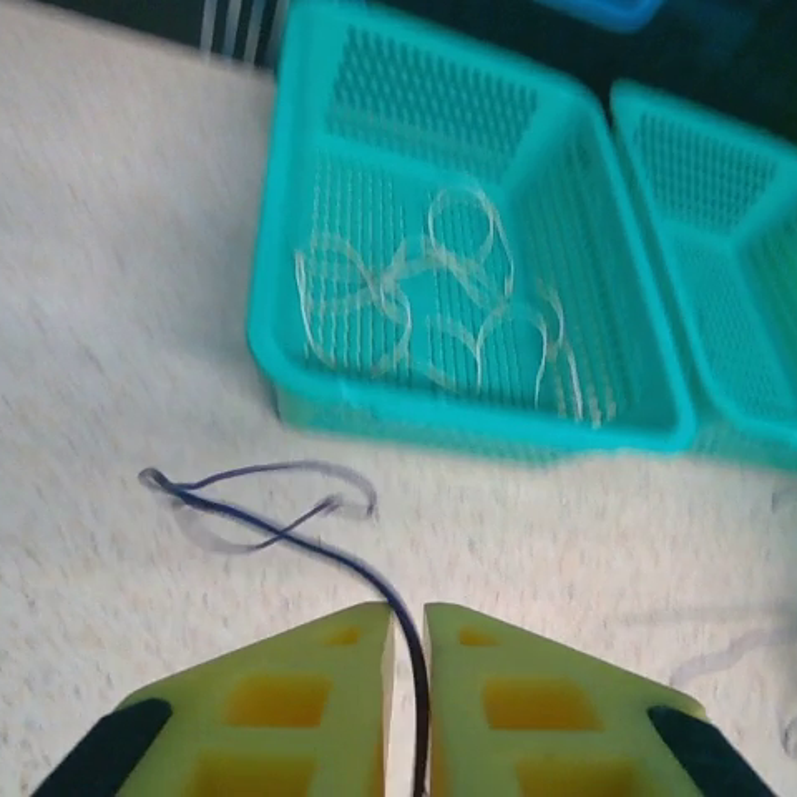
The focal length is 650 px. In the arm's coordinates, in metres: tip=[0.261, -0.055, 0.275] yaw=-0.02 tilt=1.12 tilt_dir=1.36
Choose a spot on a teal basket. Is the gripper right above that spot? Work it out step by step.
Teal basket: at (454, 298)
Where the gripper would land: (199, 775)
Gap right in the picture ≈ 0.131 m
Gap up in the picture ≈ 0.328 m
Picture right, in the arm's axes = (cos(yaw), sin(yaw)) = (cos(-0.02), sin(-0.02)) = (1.000, -0.020)
Picture up, in the arm's axes = (-sin(yaw), cos(yaw)) = (0.020, 1.000)
Move = gap right × picture right + gap up × picture up = 0.131 × (1.000, -0.020) + 0.328 × (0.020, 1.000) = (0.138, 0.325) m
New position = tip + move = (0.261, -0.055) + (0.138, 0.325) = (0.399, 0.270) m
Length of the move = √(0.138² + 0.325²) = 0.353 m
Lined up (within 0.02 m)? 0.353 ≥ 0.02, so no
